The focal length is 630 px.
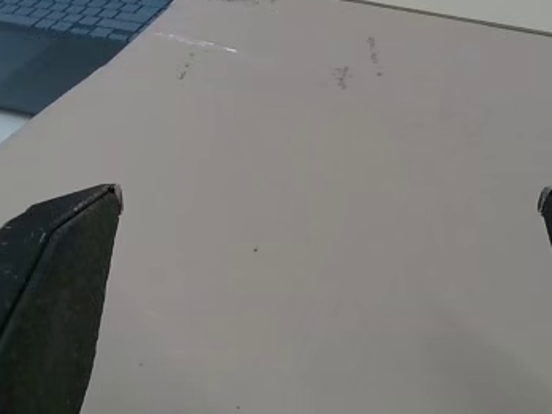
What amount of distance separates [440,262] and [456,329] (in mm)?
23

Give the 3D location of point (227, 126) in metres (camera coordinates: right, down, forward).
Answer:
(-0.016, -0.027, 0.206)

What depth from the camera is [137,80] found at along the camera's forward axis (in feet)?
0.746

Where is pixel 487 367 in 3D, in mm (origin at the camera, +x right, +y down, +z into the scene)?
(43, 32, 128)

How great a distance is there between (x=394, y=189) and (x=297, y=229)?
33 mm

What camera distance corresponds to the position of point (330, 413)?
0.125 metres

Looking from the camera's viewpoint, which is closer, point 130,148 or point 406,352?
point 406,352

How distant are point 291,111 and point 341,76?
32mm

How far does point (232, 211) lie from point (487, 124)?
0.096 meters

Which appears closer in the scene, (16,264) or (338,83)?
(16,264)

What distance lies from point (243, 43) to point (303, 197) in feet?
0.324

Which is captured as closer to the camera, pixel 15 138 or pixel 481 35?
pixel 15 138

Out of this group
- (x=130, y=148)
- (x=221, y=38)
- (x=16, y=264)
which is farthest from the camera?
(x=221, y=38)

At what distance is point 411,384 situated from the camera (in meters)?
0.129

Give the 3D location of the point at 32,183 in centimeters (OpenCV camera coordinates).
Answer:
(-7.0, -0.7, 18.1)

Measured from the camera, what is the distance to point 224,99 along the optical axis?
218 mm

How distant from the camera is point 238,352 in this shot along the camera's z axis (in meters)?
0.136

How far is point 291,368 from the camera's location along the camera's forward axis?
0.437 ft

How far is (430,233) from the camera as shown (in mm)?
167

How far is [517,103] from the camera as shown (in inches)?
8.68

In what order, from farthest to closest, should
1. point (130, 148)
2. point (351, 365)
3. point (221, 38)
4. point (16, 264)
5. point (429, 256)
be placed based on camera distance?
point (221, 38) > point (130, 148) > point (429, 256) > point (351, 365) > point (16, 264)

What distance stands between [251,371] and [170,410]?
18 millimetres

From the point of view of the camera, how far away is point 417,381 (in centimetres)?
12.9
